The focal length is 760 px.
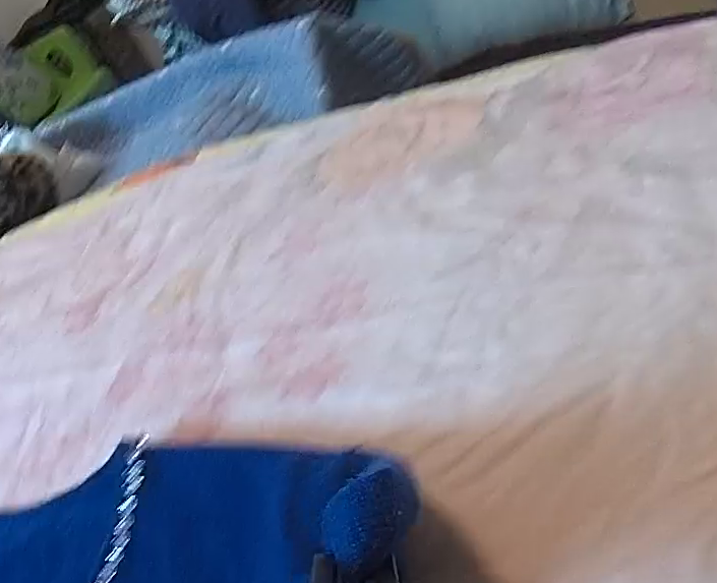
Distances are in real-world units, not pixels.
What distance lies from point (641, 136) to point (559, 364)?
0.431 ft

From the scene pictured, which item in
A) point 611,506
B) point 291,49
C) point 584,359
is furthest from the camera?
point 291,49

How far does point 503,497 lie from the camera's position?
20.0 cm

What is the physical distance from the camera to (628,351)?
0.220 metres

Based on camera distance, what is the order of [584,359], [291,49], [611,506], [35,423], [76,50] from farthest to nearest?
[76,50], [291,49], [35,423], [584,359], [611,506]

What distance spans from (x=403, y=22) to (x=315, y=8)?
0.662 ft

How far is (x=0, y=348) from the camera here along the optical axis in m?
0.430

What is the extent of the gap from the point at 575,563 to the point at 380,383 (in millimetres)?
104

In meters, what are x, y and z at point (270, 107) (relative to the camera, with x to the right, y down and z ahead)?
(-0.083, -0.177, 0.708)

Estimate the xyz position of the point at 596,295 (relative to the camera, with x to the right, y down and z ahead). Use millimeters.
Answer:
(79, 0, 245)

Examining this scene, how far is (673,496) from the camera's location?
175 millimetres

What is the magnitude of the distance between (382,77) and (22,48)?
206.8cm

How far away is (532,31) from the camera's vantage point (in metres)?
1.553

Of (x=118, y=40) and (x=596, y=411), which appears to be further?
(x=118, y=40)

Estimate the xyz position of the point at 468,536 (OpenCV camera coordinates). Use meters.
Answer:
(0.030, 0.065, 0.194)

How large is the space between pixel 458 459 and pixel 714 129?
18.2cm

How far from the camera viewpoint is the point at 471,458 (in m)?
0.216

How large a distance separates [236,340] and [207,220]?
0.444 ft

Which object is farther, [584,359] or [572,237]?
[572,237]

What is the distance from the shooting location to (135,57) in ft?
7.887

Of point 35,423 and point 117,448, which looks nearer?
point 117,448

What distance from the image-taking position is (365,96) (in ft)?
2.357

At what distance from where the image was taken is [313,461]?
0.228 meters
